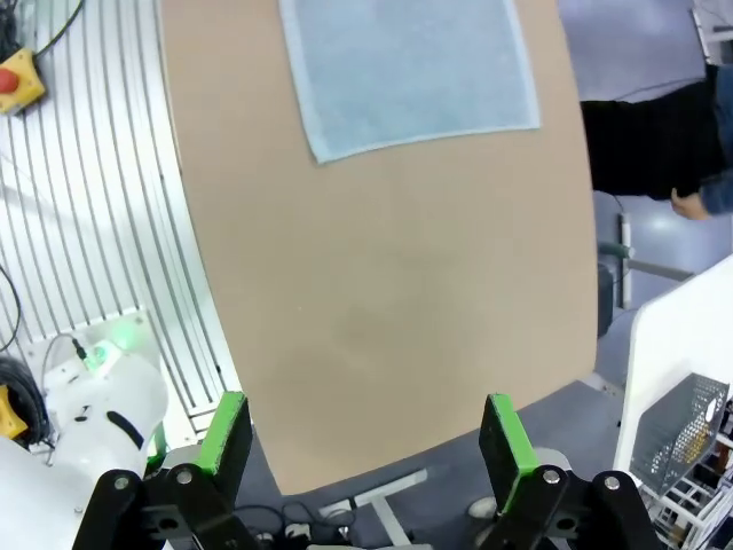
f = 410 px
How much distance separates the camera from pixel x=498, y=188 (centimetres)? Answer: 55.0
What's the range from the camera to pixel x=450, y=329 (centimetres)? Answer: 56.9
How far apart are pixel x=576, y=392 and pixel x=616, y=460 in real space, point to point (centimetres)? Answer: 121.7
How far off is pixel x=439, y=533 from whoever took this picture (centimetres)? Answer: 187.2
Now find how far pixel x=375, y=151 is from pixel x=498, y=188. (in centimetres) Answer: 18.8
